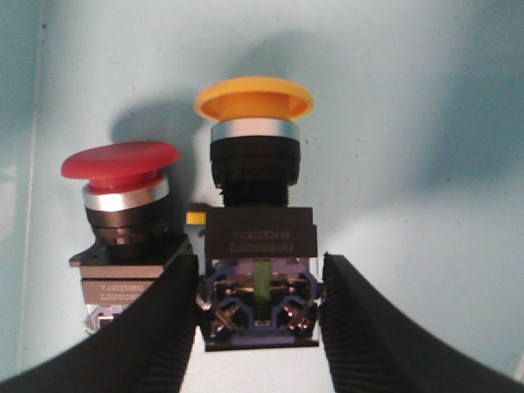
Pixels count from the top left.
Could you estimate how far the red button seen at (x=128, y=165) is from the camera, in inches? approx. 5.3 inches
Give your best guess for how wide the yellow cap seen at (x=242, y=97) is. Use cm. approx. 1.3 centimetres
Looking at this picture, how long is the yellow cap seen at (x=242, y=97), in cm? approx. 3.9 centimetres
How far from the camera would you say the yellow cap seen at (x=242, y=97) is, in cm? approx. 12.7 centimetres
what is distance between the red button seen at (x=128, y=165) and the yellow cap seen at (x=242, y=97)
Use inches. approx. 1.7 inches
